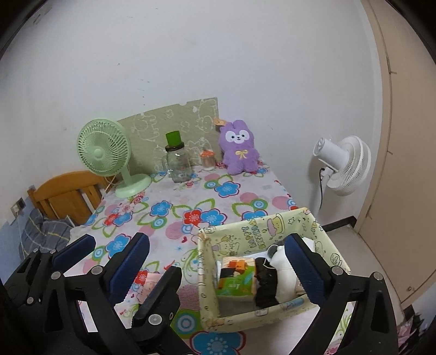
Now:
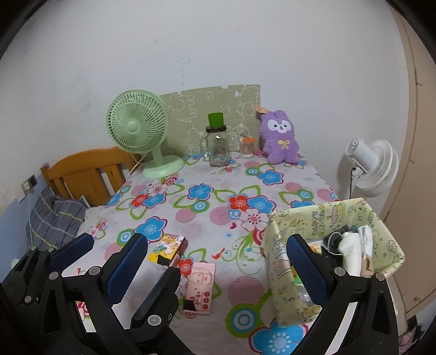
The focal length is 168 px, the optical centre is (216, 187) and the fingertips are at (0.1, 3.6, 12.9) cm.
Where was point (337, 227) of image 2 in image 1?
[279, 239]
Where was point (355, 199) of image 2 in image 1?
[296, 210]
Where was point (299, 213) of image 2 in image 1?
[227, 229]
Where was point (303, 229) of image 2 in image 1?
[238, 243]
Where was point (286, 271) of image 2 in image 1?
[199, 284]
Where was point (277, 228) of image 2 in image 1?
[199, 245]
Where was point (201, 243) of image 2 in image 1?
[155, 256]
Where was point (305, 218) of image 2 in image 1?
[236, 233]
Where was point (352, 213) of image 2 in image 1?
[296, 224]
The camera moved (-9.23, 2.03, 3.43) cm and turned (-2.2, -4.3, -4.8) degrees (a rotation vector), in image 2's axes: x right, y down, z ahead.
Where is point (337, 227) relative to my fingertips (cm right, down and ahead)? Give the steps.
In image 1: (279, 239)
Lens distortion: too large to triangulate
Depth by eye ≈ 24.2 cm
Right of the camera ≈ 22.0 cm
Down from the camera ≈ 7.4 cm
From the fingertips = (right, down, depth) - fingertips = (22.0, 7.4, 24.2) - (0.1, 3.6, 12.9) = (21.9, 3.8, 11.3) cm
Would the fingertips close on that exact spot? no
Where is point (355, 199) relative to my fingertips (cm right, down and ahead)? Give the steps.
In image 1: (296, 210)
Lens distortion: too large to triangulate
Depth by eye ≈ 22.3 cm
Right of the camera ≈ 24.7 cm
Down from the camera ≈ 2.2 cm
From the fingertips = (right, down, depth) - fingertips = (24.7, 2.2, 22.3) - (0.1, 3.6, 12.9) = (24.6, -1.4, 9.4) cm
Would the fingertips close on that exact spot? no
